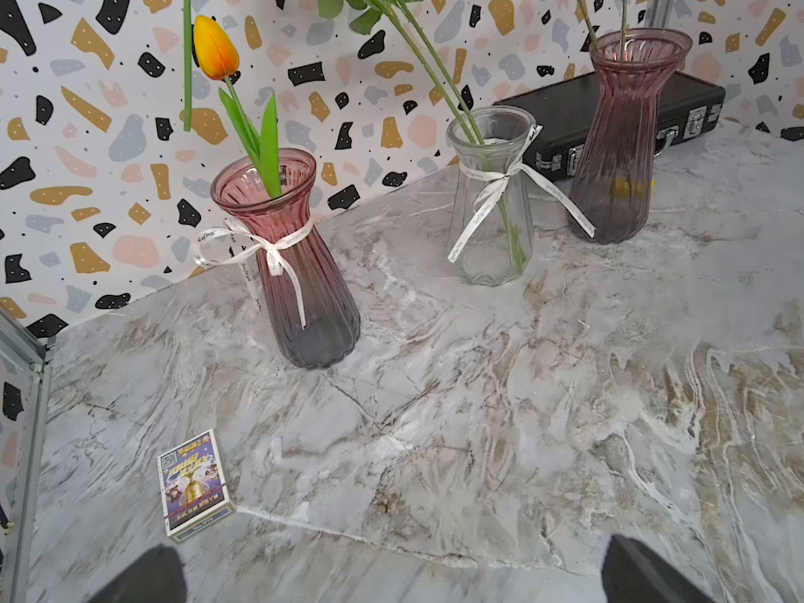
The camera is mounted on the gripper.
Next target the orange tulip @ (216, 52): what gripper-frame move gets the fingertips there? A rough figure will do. left by 0.13 m; up by 0.10 m; forward by 0.32 m
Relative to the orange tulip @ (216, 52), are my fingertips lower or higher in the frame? lower
